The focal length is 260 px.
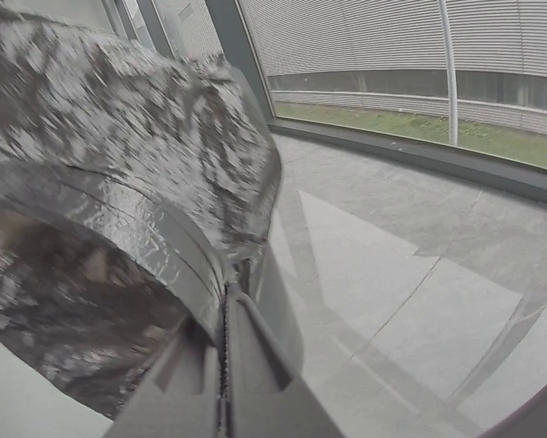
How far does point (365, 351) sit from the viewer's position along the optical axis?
0.445 metres

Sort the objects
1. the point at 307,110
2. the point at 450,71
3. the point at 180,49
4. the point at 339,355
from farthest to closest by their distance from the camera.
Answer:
1. the point at 180,49
2. the point at 307,110
3. the point at 450,71
4. the point at 339,355

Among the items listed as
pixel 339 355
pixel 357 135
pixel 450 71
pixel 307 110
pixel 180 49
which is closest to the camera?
pixel 339 355

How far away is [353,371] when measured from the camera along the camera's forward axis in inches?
16.75

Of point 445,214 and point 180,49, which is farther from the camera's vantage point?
point 180,49

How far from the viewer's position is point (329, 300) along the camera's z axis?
0.545 metres

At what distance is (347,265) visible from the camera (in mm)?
599

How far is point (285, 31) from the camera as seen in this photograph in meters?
0.921

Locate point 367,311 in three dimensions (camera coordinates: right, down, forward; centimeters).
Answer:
(18.1, 17.9, 50.3)

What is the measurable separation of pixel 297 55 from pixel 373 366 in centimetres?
107.5

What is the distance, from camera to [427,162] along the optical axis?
0.754 metres

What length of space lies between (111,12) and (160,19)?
4.776 feet

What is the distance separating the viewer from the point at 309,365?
452mm

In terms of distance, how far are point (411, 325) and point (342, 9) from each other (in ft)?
2.915

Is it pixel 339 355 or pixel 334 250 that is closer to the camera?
pixel 339 355

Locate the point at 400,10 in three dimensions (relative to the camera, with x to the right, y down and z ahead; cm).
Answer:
(39.5, -54.9, 56.4)

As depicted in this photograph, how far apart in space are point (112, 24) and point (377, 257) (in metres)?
3.813

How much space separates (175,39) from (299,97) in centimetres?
140.7

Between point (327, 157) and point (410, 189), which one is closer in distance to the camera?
point (410, 189)

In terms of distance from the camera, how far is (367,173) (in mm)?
836

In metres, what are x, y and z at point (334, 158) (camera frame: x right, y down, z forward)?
(0.234, -0.219, 0.970)

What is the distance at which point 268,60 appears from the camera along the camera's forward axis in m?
1.122

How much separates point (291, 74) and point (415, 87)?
578 mm
